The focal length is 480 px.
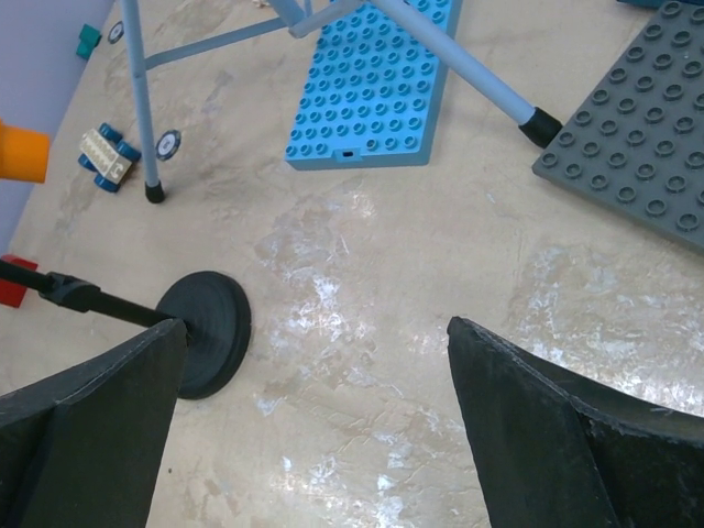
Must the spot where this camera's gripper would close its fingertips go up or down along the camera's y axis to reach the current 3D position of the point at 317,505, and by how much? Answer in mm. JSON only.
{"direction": "down", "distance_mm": 136}

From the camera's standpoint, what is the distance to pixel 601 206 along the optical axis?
0.288 metres

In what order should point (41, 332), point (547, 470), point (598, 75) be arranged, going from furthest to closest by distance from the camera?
point (41, 332), point (598, 75), point (547, 470)

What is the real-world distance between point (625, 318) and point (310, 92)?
0.305 metres

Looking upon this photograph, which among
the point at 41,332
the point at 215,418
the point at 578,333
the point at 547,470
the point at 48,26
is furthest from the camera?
the point at 48,26

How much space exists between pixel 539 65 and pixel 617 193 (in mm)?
128

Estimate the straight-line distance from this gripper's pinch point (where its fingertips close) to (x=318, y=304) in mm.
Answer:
225

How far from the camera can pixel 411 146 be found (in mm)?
353

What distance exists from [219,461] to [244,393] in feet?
0.185

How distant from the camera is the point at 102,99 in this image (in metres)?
0.666

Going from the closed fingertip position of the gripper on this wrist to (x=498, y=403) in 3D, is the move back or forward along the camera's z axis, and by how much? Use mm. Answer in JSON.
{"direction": "back", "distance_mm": 38}

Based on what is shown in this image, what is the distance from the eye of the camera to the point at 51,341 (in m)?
0.533

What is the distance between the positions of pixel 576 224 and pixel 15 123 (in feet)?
2.615

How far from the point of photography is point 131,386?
0.103 m

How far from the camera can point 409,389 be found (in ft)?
1.037

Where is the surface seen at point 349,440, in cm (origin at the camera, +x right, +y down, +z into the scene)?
(-0.3, 12.0, 32.4)

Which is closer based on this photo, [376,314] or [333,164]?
[376,314]

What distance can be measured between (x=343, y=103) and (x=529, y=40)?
5.79 inches

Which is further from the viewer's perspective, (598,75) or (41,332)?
(41,332)

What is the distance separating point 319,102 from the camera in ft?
1.354

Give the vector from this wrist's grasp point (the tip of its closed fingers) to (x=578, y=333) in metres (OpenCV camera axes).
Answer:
(0.141, 0.012, 0.134)

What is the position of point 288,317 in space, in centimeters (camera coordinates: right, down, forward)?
(-5.2, 4.3, 38.2)

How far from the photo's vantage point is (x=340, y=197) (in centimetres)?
39.6

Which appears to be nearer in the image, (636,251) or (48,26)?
(636,251)

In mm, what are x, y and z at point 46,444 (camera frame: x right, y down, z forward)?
(-48, 28, 71)

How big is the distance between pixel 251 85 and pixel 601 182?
363mm

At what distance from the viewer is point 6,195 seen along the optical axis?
702 millimetres
